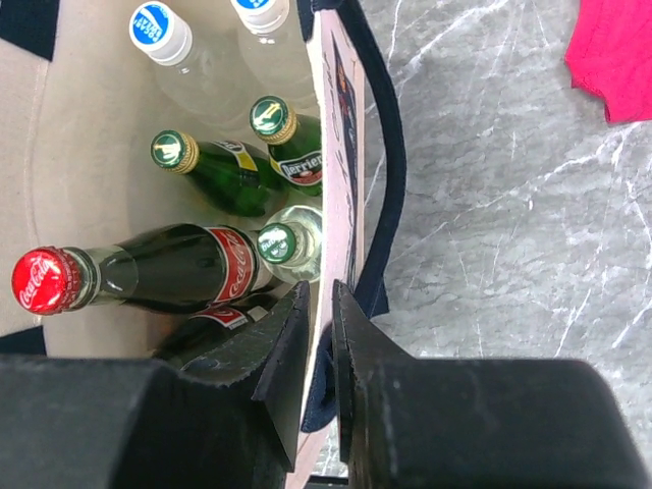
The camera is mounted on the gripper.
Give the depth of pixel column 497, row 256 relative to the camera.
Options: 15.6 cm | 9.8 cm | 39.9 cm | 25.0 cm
39.9 cm
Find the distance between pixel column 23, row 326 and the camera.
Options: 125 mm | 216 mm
216 mm
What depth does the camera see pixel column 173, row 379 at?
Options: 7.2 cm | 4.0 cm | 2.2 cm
4.0 cm
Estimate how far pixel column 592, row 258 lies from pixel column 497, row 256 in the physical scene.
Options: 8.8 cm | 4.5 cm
8.8 cm
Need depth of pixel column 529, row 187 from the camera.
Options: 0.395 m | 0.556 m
0.395 m
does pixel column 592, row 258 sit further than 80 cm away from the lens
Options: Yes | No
No
